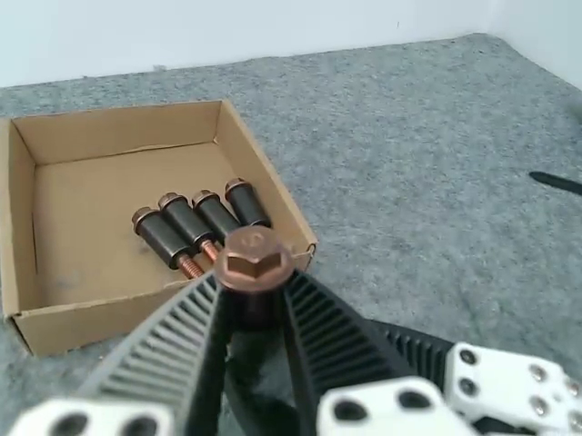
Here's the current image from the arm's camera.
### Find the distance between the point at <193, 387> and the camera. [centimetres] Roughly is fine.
about 8 centimetres

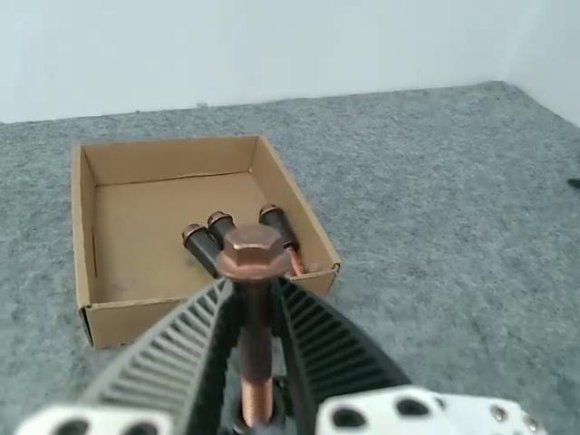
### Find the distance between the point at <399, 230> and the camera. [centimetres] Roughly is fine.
about 35 centimetres

